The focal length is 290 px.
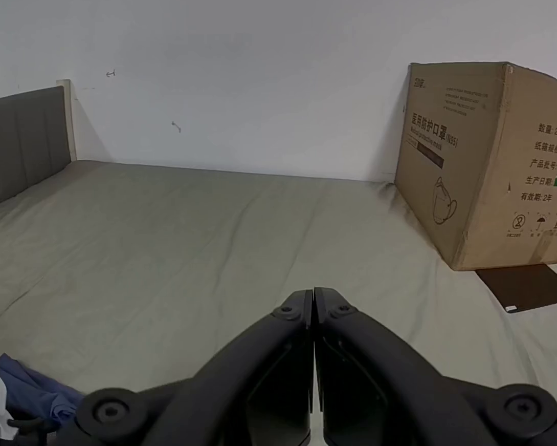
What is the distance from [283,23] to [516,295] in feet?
3.70

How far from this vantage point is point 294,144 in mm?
1117

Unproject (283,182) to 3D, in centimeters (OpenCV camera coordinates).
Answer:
(1.8, -15.0, 108.1)

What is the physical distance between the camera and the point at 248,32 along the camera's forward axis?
0.92 m

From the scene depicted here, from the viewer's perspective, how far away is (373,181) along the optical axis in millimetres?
1168

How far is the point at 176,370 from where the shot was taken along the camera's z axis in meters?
0.41

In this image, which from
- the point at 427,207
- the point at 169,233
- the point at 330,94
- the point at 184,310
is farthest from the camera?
the point at 330,94

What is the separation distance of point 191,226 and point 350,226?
1.437 feet

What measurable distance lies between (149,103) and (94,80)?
324 millimetres

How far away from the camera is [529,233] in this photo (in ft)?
1.82

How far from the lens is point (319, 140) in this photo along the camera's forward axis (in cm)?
110.1

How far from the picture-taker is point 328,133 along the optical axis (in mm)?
1083

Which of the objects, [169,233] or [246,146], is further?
[246,146]

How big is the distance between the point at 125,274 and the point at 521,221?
915 mm

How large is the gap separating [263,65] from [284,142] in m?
0.31

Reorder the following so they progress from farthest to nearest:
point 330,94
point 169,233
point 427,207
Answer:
point 330,94 → point 427,207 → point 169,233

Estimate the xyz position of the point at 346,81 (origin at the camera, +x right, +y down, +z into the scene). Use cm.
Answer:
(24.9, -52.6, 97.7)

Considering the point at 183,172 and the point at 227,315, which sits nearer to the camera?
the point at 227,315

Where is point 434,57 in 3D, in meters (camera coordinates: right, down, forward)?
(0.599, -0.628, 0.881)

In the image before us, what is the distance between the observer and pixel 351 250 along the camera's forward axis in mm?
706

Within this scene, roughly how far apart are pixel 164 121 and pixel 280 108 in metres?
0.49

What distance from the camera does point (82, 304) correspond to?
1.600 ft

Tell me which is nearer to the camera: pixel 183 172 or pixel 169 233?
pixel 169 233
